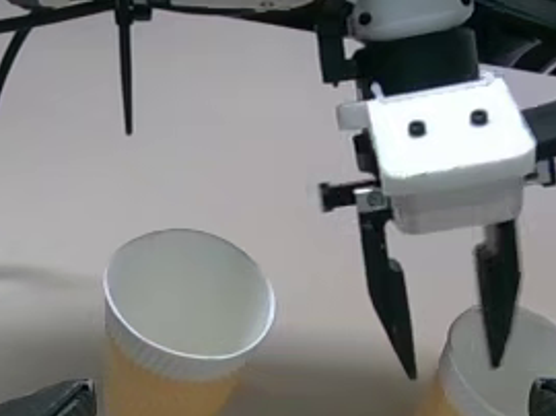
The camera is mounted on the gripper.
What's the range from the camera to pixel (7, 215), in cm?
Depth: 45.2 centimeters.
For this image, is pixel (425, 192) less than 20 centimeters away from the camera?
no
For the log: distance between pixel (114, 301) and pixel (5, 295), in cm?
About 10.6 centimeters, straight-line.
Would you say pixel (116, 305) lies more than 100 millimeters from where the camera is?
yes
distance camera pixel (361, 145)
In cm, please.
About 30.7 centimeters from the camera.
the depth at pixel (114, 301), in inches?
Approximately 13.2 inches.
